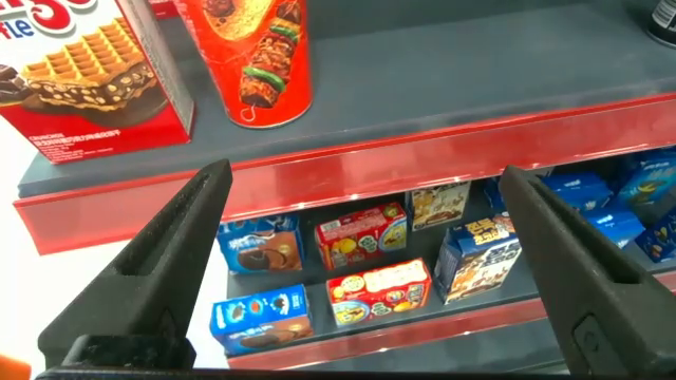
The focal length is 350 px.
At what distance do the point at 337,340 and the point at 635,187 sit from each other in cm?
47.9

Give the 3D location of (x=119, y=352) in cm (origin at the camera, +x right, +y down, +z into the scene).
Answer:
(-4.0, 2.9, 6.3)

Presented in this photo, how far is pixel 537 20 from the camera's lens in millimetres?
312

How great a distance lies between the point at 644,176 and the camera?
1.542 feet

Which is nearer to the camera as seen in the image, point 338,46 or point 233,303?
point 338,46

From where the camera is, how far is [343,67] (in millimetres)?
278

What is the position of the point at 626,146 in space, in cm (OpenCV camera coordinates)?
(21.6, -3.6, 25.5)

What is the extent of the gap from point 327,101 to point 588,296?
0.665 feet

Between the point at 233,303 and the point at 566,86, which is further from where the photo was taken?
the point at 233,303

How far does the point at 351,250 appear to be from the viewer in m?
0.540

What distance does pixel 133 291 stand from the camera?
0.074 m

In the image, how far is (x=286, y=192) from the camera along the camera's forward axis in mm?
231

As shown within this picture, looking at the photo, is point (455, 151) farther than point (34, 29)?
Yes

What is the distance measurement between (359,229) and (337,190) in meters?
0.288

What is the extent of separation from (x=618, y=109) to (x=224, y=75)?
0.258 metres

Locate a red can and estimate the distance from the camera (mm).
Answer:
(254, 53), 194 mm

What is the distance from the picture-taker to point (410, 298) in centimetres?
49.3

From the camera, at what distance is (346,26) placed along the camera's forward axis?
0.322m
